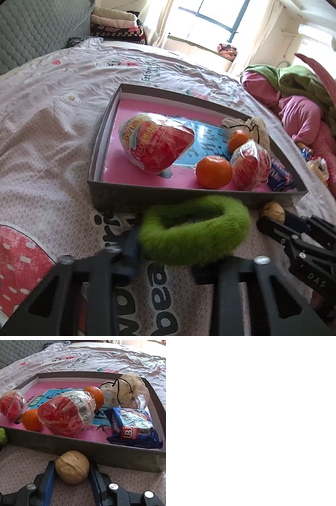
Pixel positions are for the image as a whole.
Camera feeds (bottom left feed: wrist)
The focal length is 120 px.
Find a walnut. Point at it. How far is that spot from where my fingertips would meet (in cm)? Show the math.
Where the fingertips would meet: at (74, 466), depth ≈ 12.9 cm
Walnut: at (72, 466), depth ≈ 10.4 cm
Forward = object depth - fingertip depth = 10.4 - 12.9 = -2.5 cm
Right of the fingertips ≈ -0.2 cm
Down from the fingertips ≈ -0.7 cm
Distance = √(forward² + right² + down²) = √((-2.5)² + (-0.2)² + (-0.7)²) = 2.6 cm
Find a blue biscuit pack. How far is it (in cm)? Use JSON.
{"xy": [132, 427], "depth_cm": 11.6}
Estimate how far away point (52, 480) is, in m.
0.098
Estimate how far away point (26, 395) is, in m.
0.278
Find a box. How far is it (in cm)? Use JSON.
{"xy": [113, 453], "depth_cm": 10.9}
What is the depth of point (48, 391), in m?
0.274
